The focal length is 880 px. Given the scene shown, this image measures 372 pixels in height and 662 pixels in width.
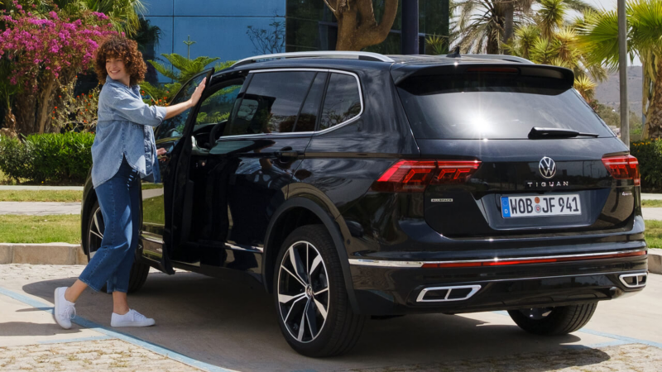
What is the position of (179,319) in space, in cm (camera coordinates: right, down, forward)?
(-107, 94, 625)

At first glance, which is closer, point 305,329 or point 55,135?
point 305,329

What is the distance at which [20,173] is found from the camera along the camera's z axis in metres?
19.9

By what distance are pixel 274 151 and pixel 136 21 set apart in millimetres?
22668

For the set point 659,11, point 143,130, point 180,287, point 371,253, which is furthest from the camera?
point 659,11

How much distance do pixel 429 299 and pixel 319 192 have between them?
2.85ft

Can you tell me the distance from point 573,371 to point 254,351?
1.83 metres

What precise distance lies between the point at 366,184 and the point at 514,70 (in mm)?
1116

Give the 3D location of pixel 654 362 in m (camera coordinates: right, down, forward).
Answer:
(1.87, 1.02, 5.09)

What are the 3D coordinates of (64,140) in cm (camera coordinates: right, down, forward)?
(-588, -101, 1948)

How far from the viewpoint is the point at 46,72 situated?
23969 millimetres

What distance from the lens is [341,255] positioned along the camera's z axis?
4648mm

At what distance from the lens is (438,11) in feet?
99.8

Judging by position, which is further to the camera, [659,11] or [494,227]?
[659,11]

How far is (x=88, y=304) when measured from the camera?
6715mm

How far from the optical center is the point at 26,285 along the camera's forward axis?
24.8 feet

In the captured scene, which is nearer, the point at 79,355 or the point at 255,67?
the point at 79,355

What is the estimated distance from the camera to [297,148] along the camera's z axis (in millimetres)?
5109

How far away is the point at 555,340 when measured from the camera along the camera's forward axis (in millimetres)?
5734

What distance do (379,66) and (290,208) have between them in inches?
37.4

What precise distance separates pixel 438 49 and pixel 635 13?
1324 cm

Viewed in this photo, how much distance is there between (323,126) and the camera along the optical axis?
5094 mm

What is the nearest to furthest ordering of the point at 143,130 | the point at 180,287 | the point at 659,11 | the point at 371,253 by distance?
the point at 371,253 < the point at 143,130 < the point at 180,287 < the point at 659,11
